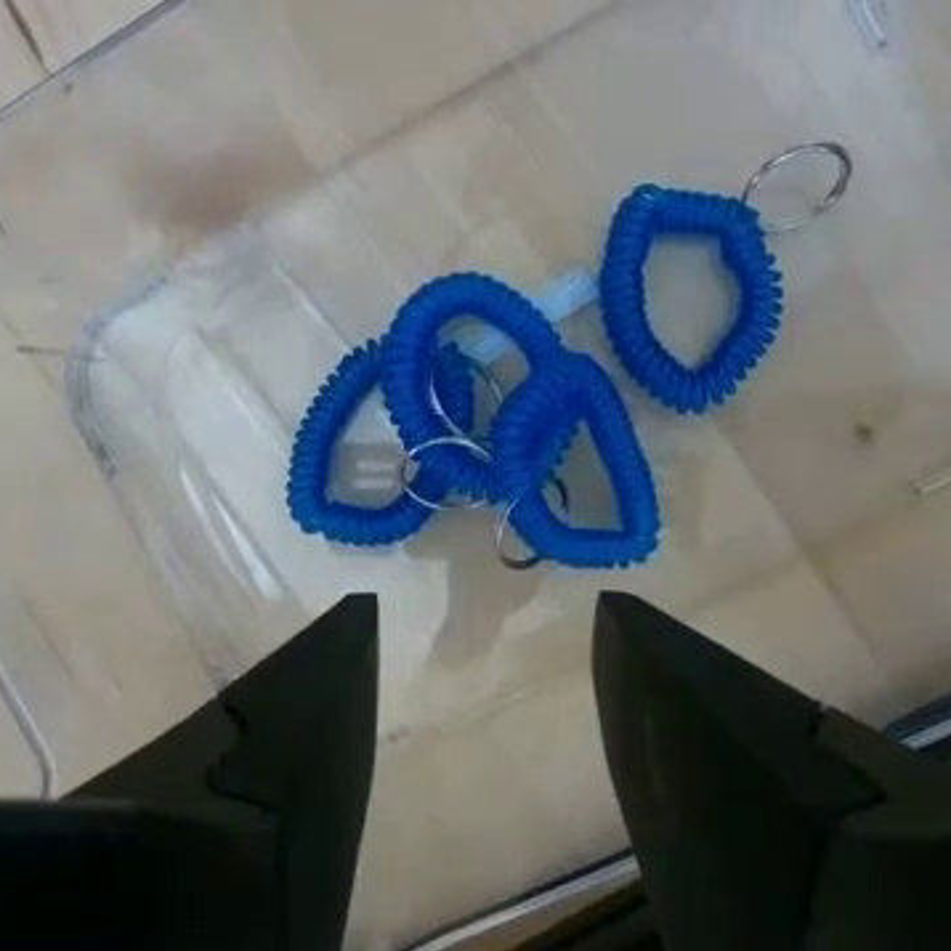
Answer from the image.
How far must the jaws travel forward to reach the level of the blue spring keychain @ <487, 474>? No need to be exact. 0.10 m
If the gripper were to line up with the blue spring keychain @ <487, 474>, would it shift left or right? right
